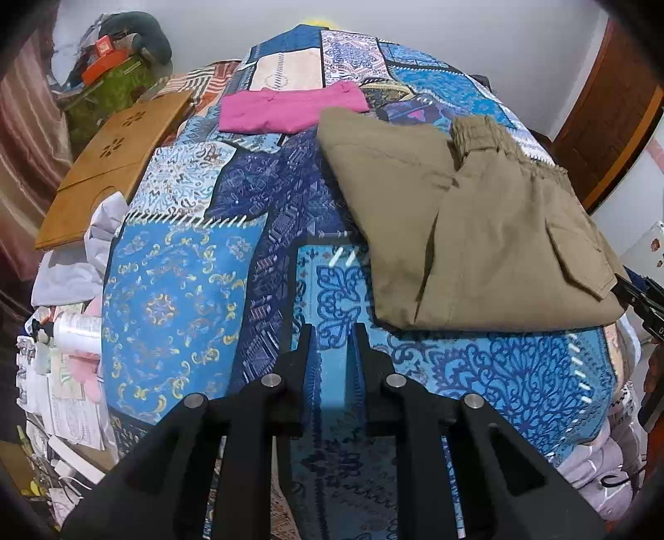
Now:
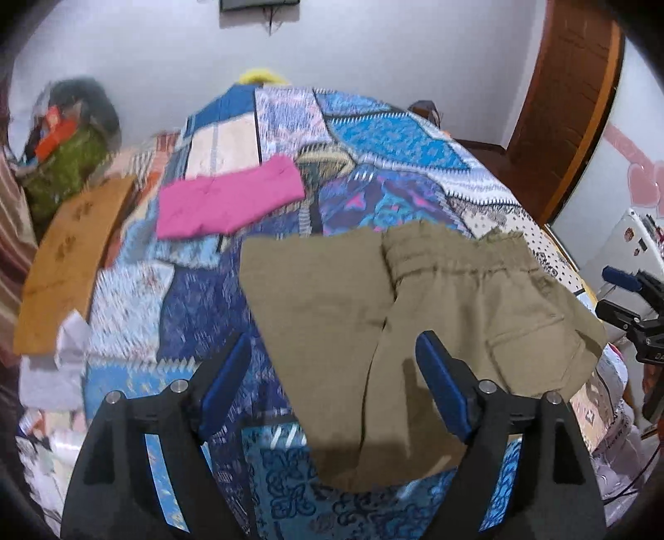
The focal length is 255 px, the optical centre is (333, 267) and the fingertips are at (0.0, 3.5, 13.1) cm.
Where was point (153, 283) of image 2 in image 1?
[213, 157]
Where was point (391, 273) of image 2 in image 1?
[457, 152]
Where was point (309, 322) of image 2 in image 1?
[384, 168]
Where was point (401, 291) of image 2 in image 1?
[468, 160]
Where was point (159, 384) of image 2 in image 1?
[202, 239]
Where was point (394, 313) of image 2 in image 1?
[461, 174]
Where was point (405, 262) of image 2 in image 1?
[472, 141]
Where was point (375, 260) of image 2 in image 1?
[439, 142]
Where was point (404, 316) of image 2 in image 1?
[471, 177]
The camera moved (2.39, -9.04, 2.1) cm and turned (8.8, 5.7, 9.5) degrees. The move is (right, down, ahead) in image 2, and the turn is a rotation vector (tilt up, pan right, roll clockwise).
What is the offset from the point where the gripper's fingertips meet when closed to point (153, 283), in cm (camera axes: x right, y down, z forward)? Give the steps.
Match in image 1: (213, 157)
Lens distortion: too large to triangulate
Depth by eye ≈ 26.5 cm
Right of the camera ≈ -22.8 cm
Down from the camera ≈ 2.0 cm
Offset = (right, down, depth) − fingertips = (-22.8, 2.0, 26.5) − (0.0, 3.5, 13.1) = (-22.8, -1.5, 13.4) cm
Would closing now pinch that exact spot? no
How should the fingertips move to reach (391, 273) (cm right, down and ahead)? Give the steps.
Match in image 1: (457, 152)
Lens distortion: too large to triangulate
Depth by eye ≈ 19.5 cm
Right of the camera = (x − centre x) × depth / focal length = (391 − 333) × 19.5 / 255 = 4.4 cm
Down from the camera = (y − centre y) × depth / focal length = (273 − 267) × 19.5 / 255 = 0.5 cm
Offset = (right, down, depth) − fingertips = (4.4, 0.5, 19.5) − (0.0, 3.5, 13.1) = (4.4, -3.0, 6.4) cm
Would closing now pinch that exact spot? no
